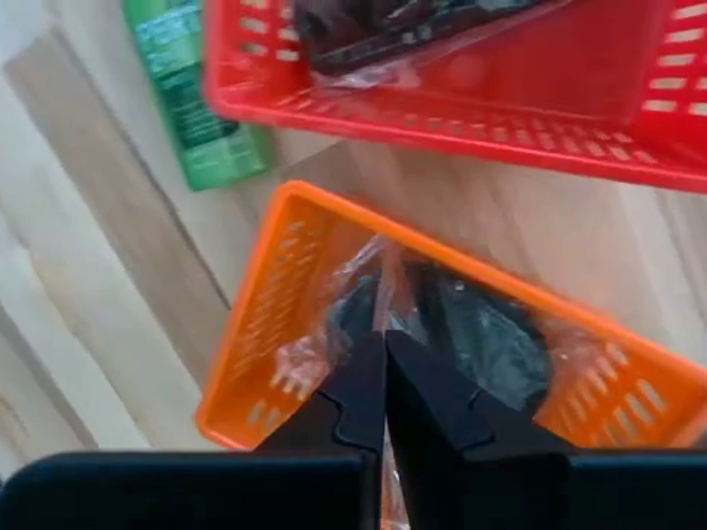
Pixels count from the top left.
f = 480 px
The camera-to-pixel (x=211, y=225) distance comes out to 21 cm.
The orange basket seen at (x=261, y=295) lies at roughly 16 cm from the camera.
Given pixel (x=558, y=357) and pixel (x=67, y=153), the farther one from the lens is pixel (x=67, y=153).
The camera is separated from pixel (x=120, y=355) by 24 cm.
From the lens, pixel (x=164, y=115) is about 17 cm away.
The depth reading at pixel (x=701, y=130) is 13 cm.
